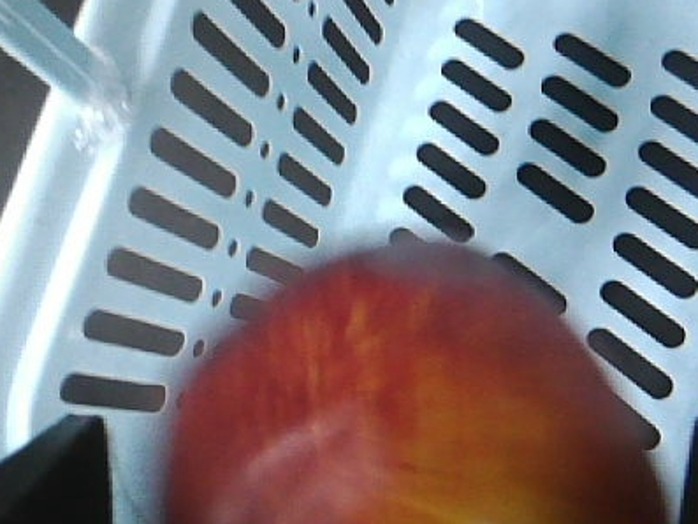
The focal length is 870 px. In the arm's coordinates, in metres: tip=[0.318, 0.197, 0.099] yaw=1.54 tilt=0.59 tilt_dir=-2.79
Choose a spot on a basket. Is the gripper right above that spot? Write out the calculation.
Basket: pixel (32, 324)
Spot straight below the gripper: (397, 485)
Gap right in the image ≈ -0.089 m
Gap up in the image ≈ 0.027 m
Image right, in the arm's axes = (cos(yaw), sin(yaw)) = (cos(1.54), sin(1.54)) = (0.031, 1.000)
Image up, in the arm's axes = (-sin(yaw), cos(yaw)) = (-1.000, 0.031)
Move = gap right * image right + gap up * image up = -0.089 * (0.031, 1.000) + 0.027 * (-1.000, 0.031) = (-0.030, -0.088) m
New position = tip + move = (0.318, 0.197) + (-0.030, -0.088) = (0.288, 0.109) m
Distance to move = sqrt((-0.030)^2 + (-0.088)^2) = 0.093 m
Lined up (within 0.02 m)? 0.093 >= 0.02, so no
